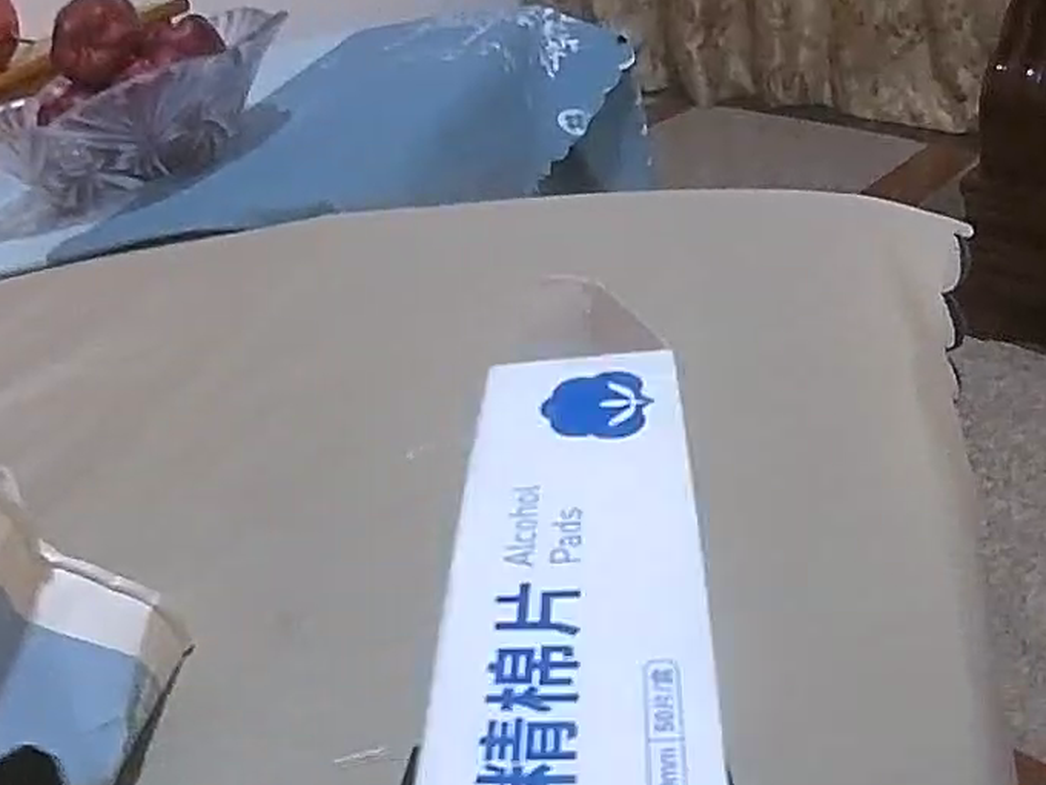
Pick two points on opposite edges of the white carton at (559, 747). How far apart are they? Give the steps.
Physical size ≈ 3.1 cm
Edge pixels: (419, 758), (721, 736)
Size in the image = √((721 - 419)² + (758 - 736)²) = 303 px
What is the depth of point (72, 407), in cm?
36.3
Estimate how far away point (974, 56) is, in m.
1.696
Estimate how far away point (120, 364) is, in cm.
38.4
